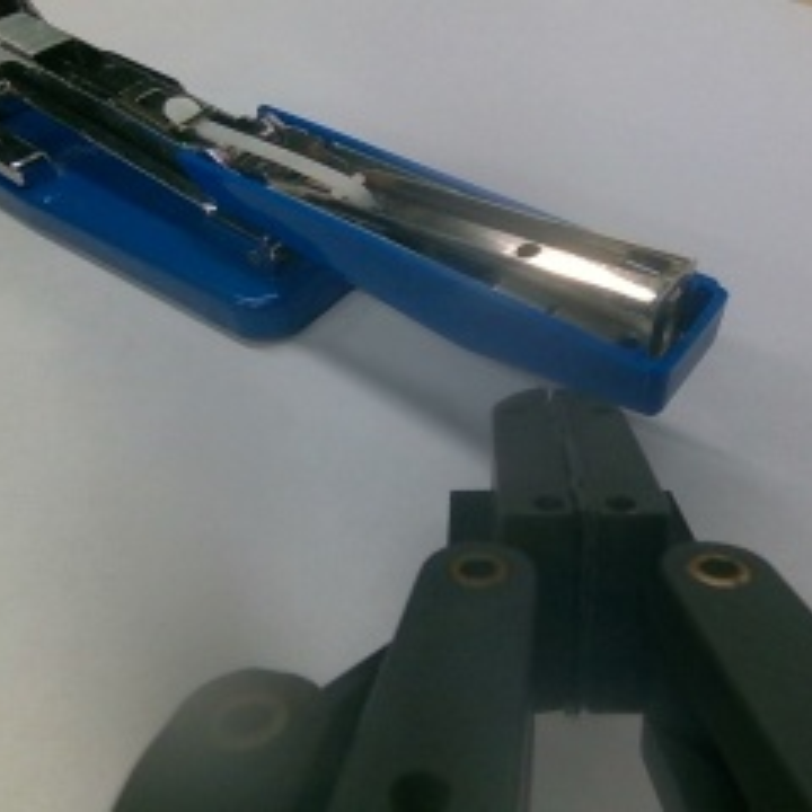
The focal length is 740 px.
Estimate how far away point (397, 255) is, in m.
0.131
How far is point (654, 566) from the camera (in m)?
0.074
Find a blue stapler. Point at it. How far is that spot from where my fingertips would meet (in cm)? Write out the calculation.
Where the fingertips would meet: pixel (543, 461), depth ≈ 11.2 cm
Blue stapler: pixel (252, 211), depth ≈ 15.2 cm
Forward = object depth − fingertip depth = 15.2 − 11.2 = 4.0 cm
Right of the fingertips ≈ -5.7 cm
Down from the fingertips ≈ -4.9 cm
Distance = √(forward² + right² + down²) = √(4.0² + (-5.7)² + (-4.9)²) = 8.5 cm
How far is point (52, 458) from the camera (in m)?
0.144
